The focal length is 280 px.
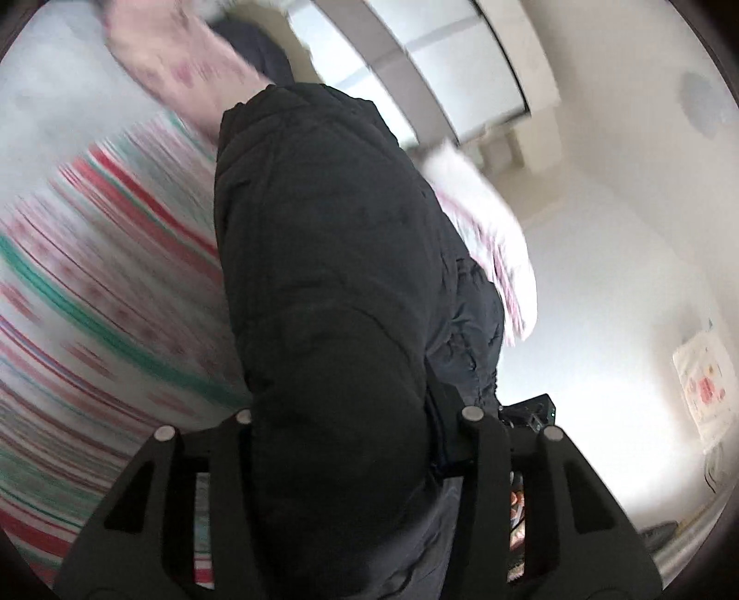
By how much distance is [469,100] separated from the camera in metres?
1.908

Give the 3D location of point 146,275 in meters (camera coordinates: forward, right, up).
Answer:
(0.197, -0.186, 0.016)

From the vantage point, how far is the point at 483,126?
2.102 metres

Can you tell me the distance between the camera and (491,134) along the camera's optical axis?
2156 millimetres

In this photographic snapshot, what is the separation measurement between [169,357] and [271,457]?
0.563 ft

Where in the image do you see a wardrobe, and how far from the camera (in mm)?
(439, 69), 1700 mm

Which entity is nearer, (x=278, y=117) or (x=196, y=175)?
(x=278, y=117)

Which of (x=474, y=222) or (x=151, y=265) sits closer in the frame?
(x=151, y=265)

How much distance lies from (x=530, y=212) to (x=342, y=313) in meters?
3.182

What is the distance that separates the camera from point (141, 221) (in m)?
0.211

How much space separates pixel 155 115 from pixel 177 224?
0.611 ft

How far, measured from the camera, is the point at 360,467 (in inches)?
2.56

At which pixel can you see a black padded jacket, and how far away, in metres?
[324, 231], 0.099 metres

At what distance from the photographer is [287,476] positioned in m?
0.062

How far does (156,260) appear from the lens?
0.701ft

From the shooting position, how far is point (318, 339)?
8.5cm

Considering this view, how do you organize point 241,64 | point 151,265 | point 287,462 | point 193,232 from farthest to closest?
point 241,64 > point 193,232 > point 151,265 > point 287,462

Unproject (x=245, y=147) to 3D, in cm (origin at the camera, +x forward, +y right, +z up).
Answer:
(11.2, -5.2, 6.8)
